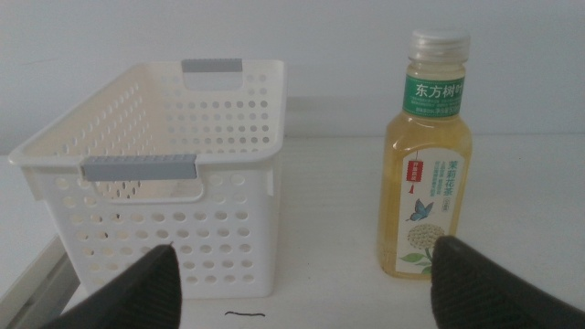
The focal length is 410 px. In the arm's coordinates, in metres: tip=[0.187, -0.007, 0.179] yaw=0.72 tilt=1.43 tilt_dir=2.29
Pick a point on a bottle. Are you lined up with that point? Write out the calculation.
Bottle: pixel (427, 147)
Where the gripper would land if it went straight down: below the image
Error right in the image: about 0.092 m
Error up in the image: about 0.170 m
Image right, in the arm's axes = (cos(yaw), sin(yaw)) = (cos(0.72), sin(0.72)) = (0.752, 0.659)
Image up, in the arm's axes = (-sin(yaw), cos(yaw)) = (-0.659, 0.752)
Move = error right * image right + error up * image up = 0.092 * (0.752, 0.659) + 0.170 * (-0.659, 0.752) = (-0.043, 0.188) m
Target = tip + move = (0.187, -0.007) + (-0.043, 0.188) = (0.144, 0.181) m
Length of the move = sqrt((-0.043)^2 + 0.188^2) = 0.193 m
Lined up (within 0.02 m)? 0.193 >= 0.02, so no
